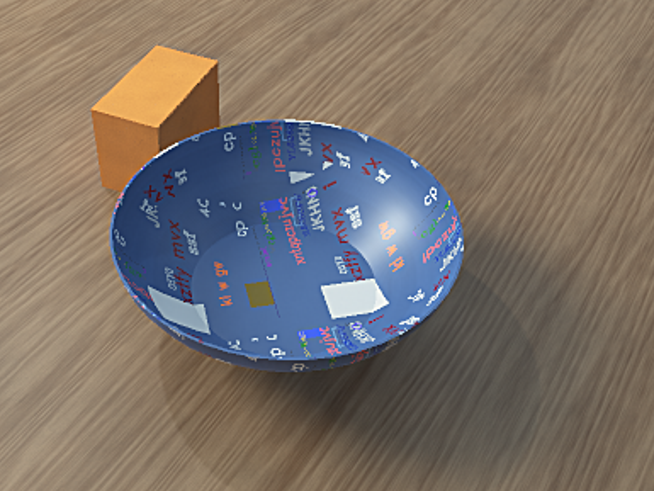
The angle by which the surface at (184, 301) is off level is 36 degrees.
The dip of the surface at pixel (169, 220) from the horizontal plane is 45 degrees.
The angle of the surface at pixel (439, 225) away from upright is 29 degrees.
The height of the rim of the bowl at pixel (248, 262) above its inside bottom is 3.7cm.
